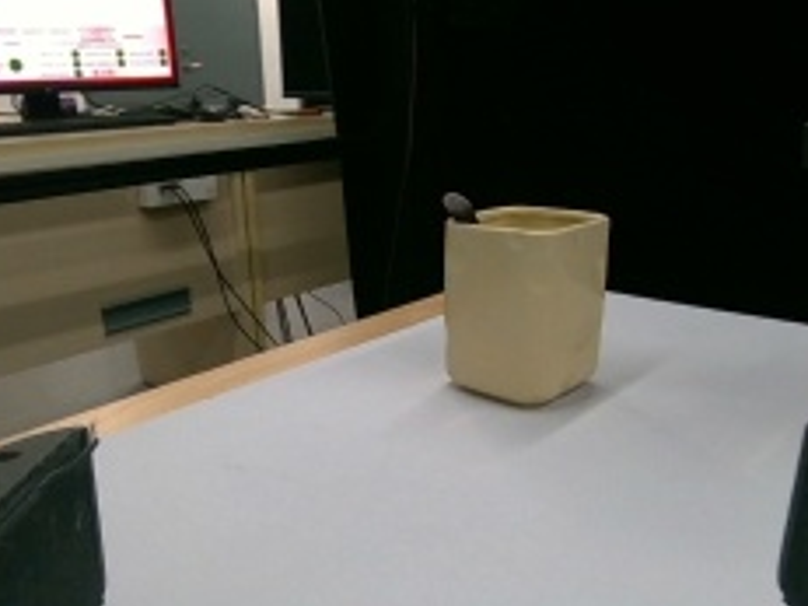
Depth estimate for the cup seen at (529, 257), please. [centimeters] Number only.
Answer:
43.1
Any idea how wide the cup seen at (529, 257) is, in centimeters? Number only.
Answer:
9.7
